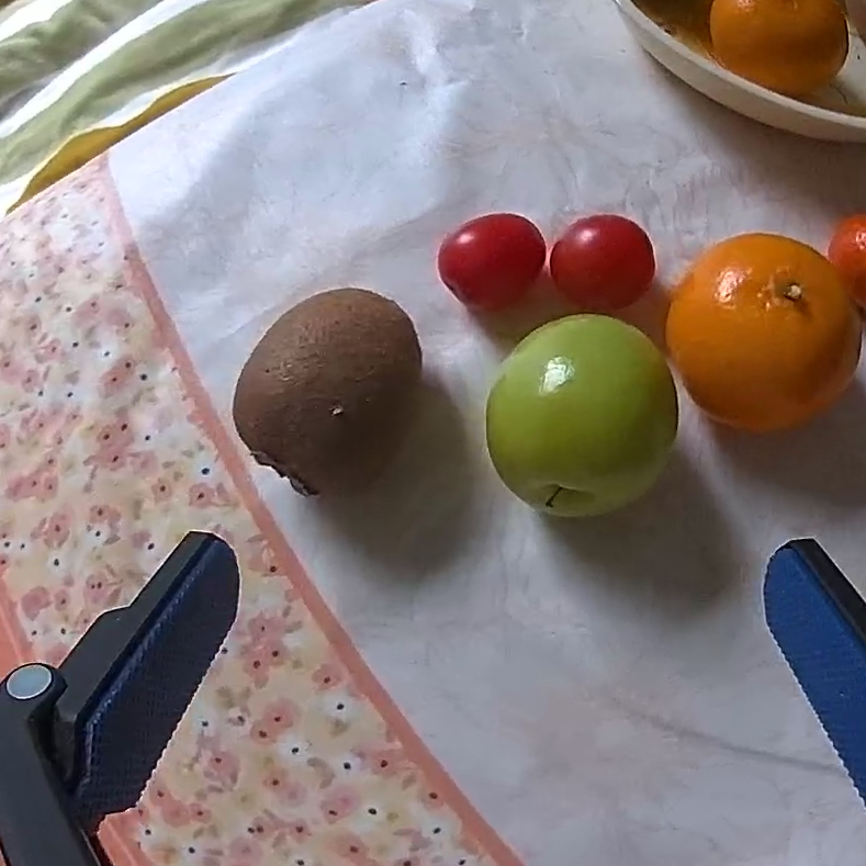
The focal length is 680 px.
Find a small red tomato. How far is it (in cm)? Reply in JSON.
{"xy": [602, 260], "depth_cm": 20.8}
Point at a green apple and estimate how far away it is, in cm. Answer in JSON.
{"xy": [583, 404], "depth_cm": 16.5}
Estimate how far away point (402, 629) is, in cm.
18.7
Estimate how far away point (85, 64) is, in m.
0.507
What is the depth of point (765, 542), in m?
0.197
